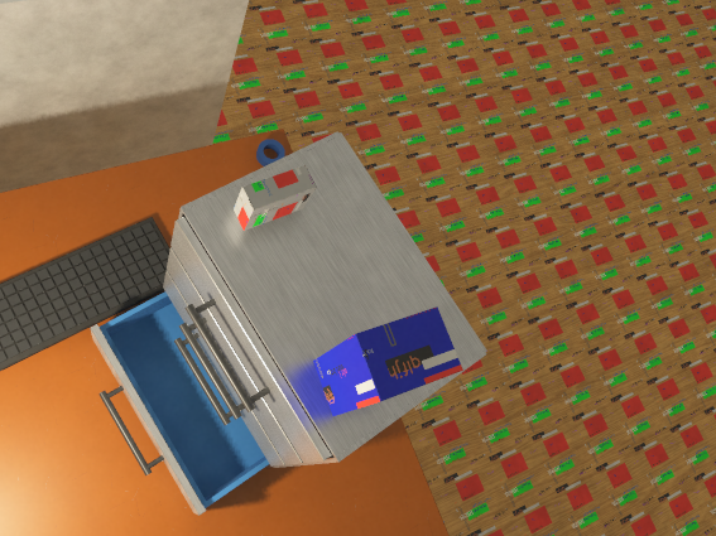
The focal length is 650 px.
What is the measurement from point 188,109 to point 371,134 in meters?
0.984

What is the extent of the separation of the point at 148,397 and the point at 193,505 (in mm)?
201

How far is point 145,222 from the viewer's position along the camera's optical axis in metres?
1.135

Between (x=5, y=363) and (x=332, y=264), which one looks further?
(x=5, y=363)

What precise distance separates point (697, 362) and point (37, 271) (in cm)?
245.7

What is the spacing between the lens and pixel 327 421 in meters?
0.734

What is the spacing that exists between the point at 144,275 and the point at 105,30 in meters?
0.488

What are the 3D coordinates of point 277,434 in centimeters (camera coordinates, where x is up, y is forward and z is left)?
(-22.0, 85.3, 10.7)

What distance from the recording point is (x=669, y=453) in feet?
8.050

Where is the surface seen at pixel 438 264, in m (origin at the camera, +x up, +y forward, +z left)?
(0.014, 2.380, -0.291)

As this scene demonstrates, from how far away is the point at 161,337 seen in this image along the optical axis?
1088 millimetres

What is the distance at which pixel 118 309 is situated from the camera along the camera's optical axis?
107.4 centimetres

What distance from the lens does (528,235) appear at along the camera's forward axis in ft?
8.363

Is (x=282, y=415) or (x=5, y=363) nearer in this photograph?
(x=282, y=415)

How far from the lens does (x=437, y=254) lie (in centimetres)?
239.1

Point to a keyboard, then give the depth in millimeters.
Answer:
(34,309), 1030 millimeters

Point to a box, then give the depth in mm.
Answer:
(274,197), 723 mm

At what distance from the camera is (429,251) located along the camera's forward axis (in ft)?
7.821
